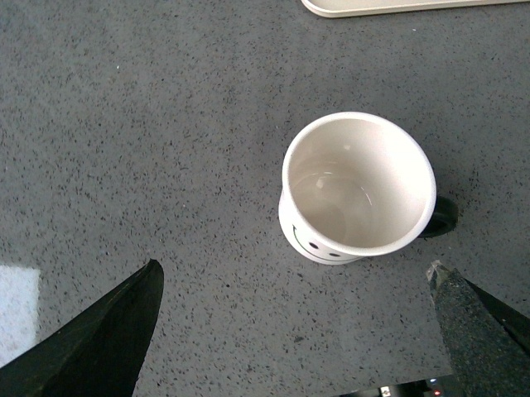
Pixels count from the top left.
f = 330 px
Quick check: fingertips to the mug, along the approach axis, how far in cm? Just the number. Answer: 17
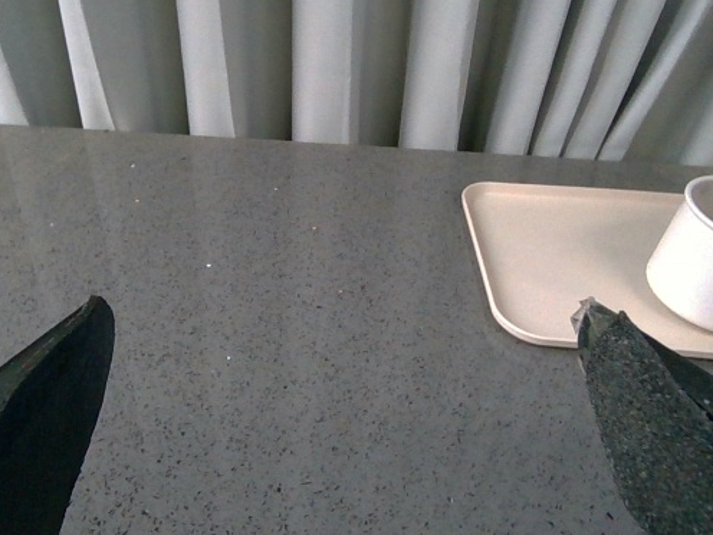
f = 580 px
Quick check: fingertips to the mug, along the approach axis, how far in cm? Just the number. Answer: 24
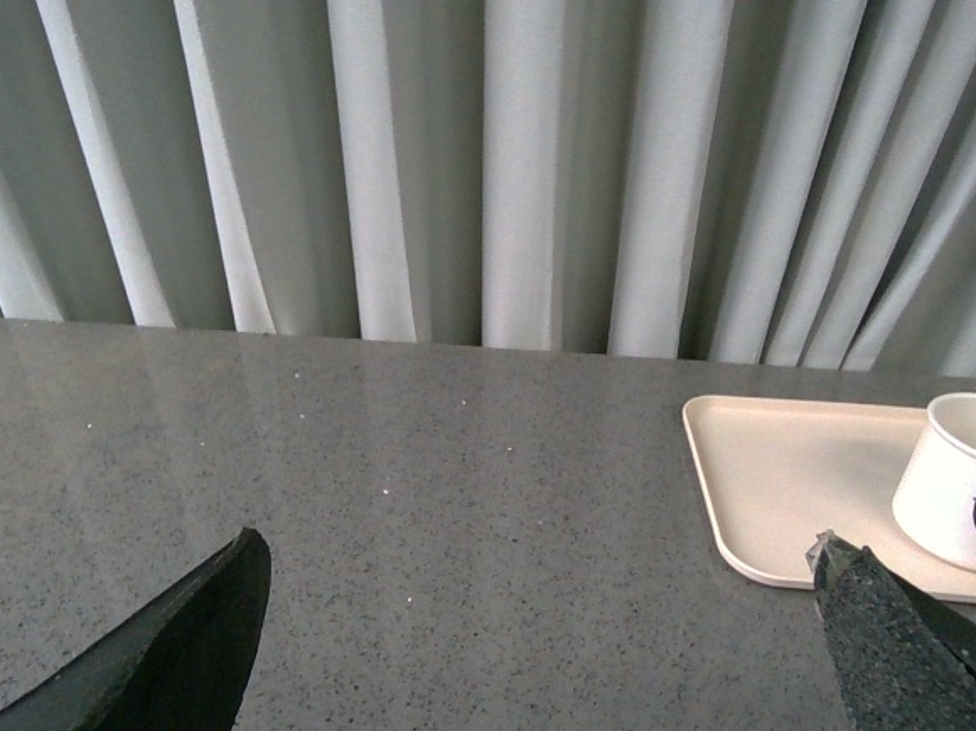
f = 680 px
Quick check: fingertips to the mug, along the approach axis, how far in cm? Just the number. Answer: 25
